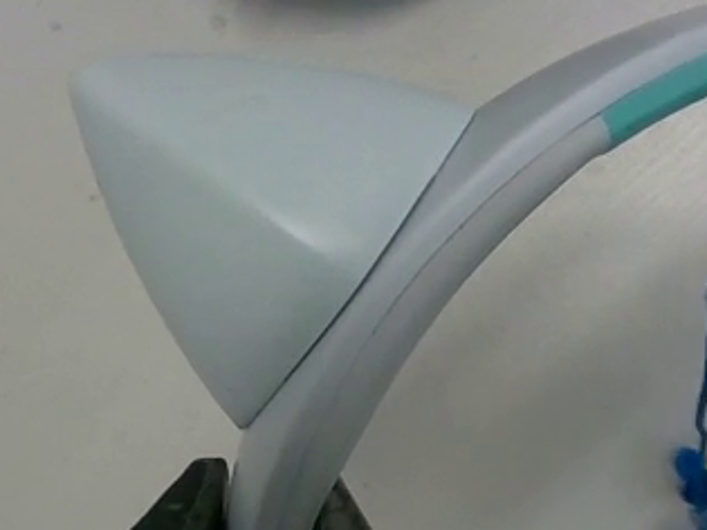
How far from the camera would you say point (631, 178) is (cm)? Depth: 35.3 centimetres.
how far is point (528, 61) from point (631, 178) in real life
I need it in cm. Around 6.1 centimetres, point to point.
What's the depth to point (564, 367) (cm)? Roughly 35.8 centimetres from the viewpoint.
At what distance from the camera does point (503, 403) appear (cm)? Around 36.3 centimetres.
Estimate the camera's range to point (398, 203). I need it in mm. Point (398, 203) sits about 97 millimetres away.
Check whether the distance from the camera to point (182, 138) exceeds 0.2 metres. no
